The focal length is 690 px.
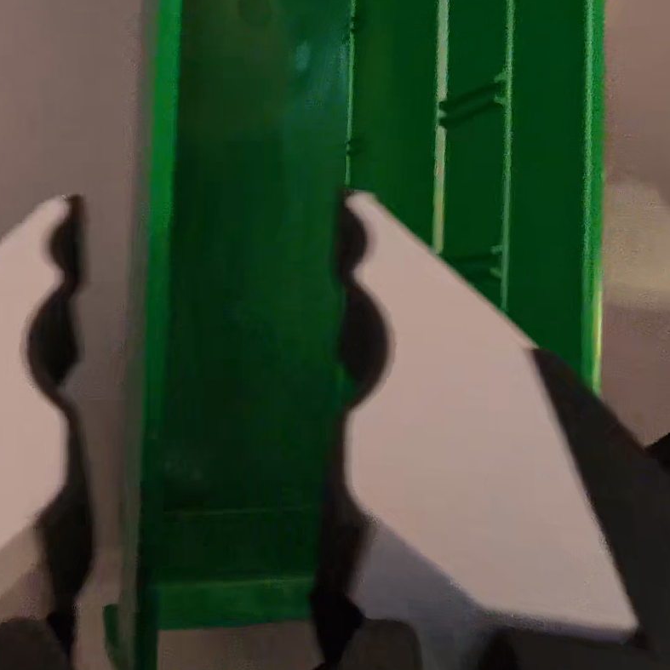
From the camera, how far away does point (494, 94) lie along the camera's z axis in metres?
0.192

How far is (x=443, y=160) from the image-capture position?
21.0 centimetres

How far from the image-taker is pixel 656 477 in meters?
0.083

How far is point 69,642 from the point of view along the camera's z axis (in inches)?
8.51

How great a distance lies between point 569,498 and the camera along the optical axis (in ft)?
0.261

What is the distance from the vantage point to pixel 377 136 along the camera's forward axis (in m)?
0.236

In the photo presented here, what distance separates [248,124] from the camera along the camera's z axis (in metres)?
0.234
